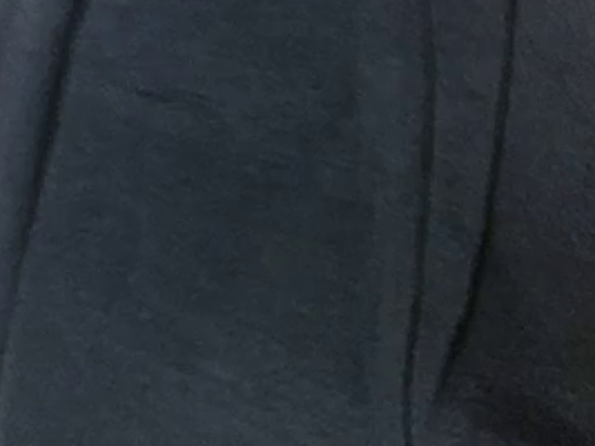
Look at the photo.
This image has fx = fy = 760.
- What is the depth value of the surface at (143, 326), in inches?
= 8.7
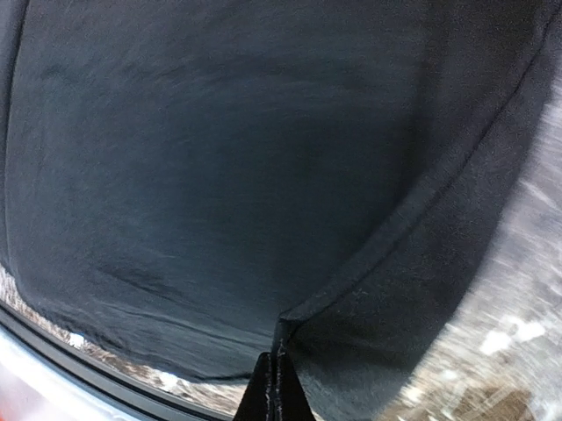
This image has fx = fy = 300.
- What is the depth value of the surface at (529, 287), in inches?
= 4.7
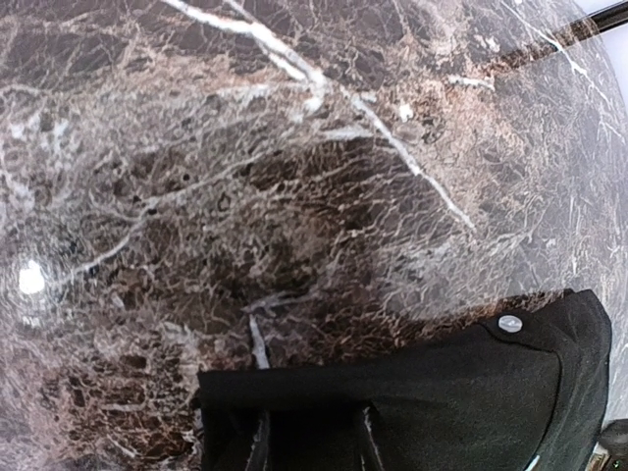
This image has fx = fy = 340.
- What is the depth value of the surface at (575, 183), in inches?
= 7.9
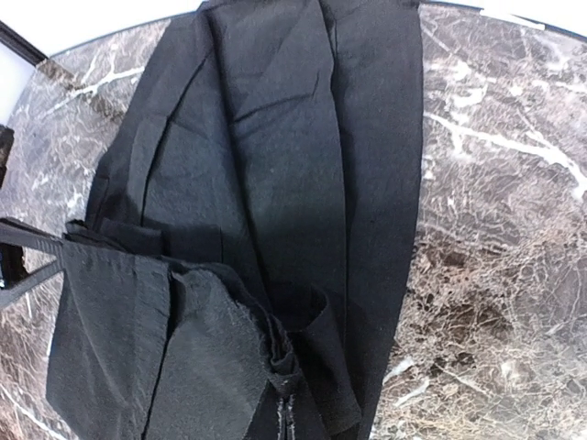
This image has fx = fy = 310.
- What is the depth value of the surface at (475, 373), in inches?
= 5.4
